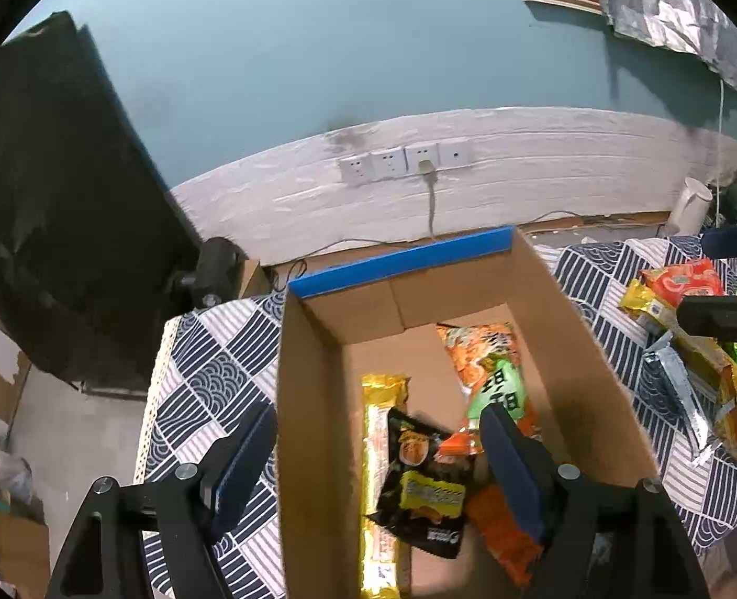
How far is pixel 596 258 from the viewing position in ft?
1.104

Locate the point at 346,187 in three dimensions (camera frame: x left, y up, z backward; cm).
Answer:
(6.0, 30.1, -82.9)

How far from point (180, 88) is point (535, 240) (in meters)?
1.087

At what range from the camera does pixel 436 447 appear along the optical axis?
8.76 inches

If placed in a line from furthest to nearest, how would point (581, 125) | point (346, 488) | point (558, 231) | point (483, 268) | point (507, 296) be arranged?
point (558, 231), point (581, 125), point (507, 296), point (483, 268), point (346, 488)

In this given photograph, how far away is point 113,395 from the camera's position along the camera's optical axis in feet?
2.960

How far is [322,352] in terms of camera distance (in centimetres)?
33.5

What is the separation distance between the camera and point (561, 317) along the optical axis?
22.1 centimetres

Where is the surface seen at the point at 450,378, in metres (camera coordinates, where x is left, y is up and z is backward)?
(-0.083, -0.079, -0.311)

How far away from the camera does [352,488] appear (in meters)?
0.255

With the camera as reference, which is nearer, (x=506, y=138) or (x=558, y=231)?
(x=506, y=138)

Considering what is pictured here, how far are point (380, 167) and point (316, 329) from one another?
0.591m

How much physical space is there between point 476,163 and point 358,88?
14.15 inches

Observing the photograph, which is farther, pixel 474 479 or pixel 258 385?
pixel 258 385

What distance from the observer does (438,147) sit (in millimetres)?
737

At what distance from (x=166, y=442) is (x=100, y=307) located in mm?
453

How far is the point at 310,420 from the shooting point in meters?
0.255

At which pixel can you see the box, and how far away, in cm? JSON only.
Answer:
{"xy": [588, 344], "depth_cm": 18.7}
